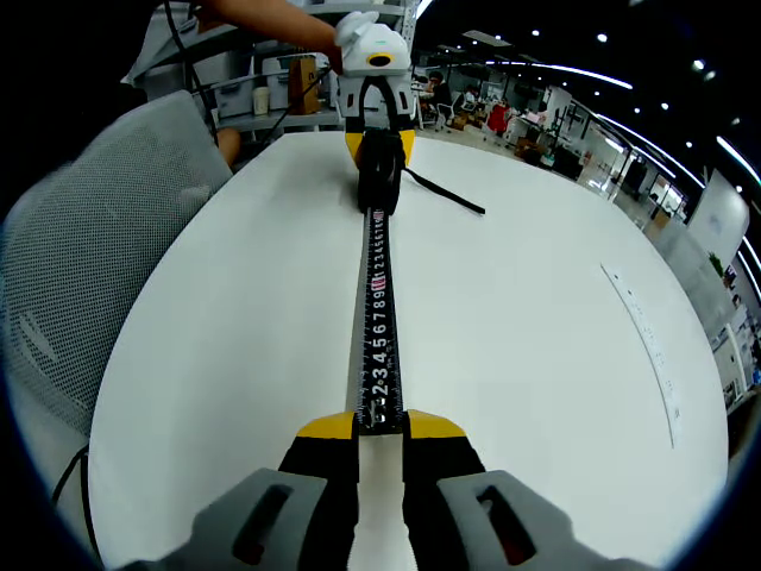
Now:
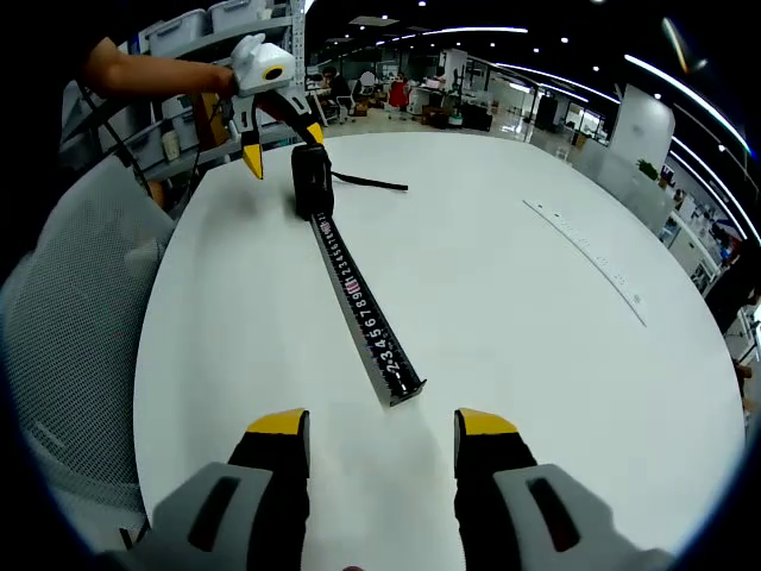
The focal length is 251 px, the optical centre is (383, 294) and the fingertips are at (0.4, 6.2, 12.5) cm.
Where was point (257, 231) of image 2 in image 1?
[311, 206]
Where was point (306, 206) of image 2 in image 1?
[367, 195]
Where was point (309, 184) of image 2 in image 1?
[373, 172]
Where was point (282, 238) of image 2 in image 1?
[333, 221]
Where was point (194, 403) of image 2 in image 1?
[176, 360]
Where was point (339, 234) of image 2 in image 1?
[388, 230]
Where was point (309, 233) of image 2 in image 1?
[361, 221]
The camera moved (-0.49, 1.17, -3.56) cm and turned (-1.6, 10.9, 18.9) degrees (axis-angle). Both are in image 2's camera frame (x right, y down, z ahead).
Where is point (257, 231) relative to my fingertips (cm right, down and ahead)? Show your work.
In image 1: (311, 206)
Lens distortion: too large to triangulate
Depth by eye ≈ 28.3 cm
Right of the camera ≈ -16.0 cm
Down from the camera ≈ -8.1 cm
Offset = (right, down, depth) − fingertips = (-16.0, -8.1, 28.3) − (0.4, 6.2, 12.5) = (-16.4, -14.3, 15.8) cm
Would closing now pinch that exact spot? no
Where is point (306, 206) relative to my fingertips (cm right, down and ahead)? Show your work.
In image 1: (367, 195)
Lens distortion: too large to triangulate
Depth by eye ≈ 28.6 cm
Right of the camera ≈ -9.5 cm
Down from the camera ≈ -10.9 cm
Offset = (right, down, depth) − fingertips = (-9.5, -10.9, 28.6) − (0.4, 6.2, 12.5) = (-9.9, -17.1, 16.1) cm
Would closing now pinch that exact spot? no
